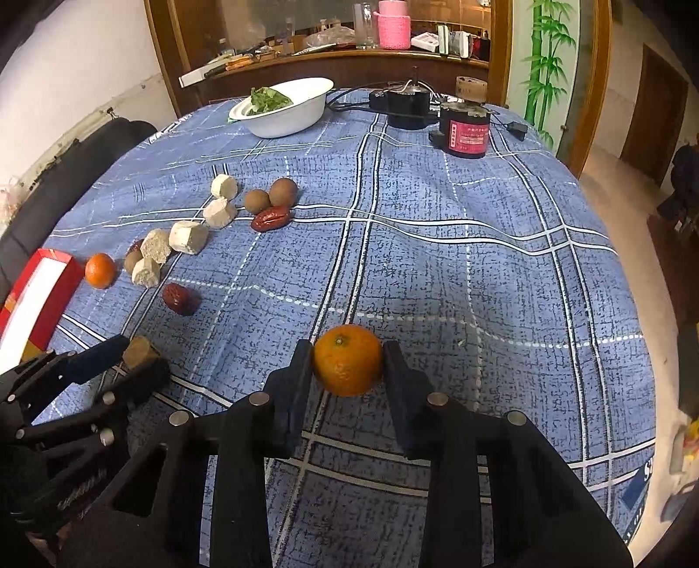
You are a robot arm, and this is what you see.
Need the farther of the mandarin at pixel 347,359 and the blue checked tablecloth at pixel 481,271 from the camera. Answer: the blue checked tablecloth
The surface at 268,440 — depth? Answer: 0.066 m
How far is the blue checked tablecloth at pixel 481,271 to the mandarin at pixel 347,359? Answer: 0.103 m
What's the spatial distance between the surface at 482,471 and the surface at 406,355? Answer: 0.071 m
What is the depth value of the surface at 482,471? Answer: 0.089 m
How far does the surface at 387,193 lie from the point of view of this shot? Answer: 0.205 m
